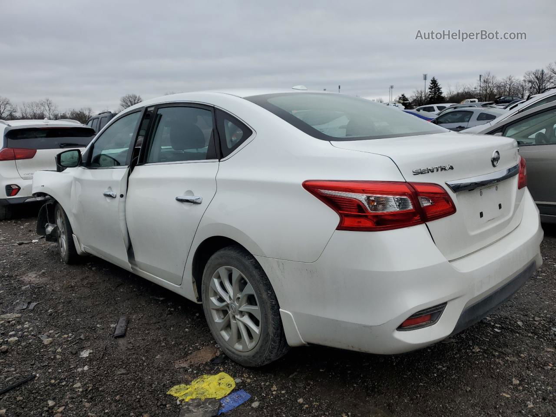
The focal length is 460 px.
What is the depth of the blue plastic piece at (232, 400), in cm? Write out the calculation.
Edges: (217, 413), (250, 395)
Real size ≈ 20.1 cm
Apparent size = √((250 − 217)² + (413 − 395)²) = 38 px
Distance from the camera = focal length × real size / apparent size = 460 × 20.1 / 38 = 243.3 cm
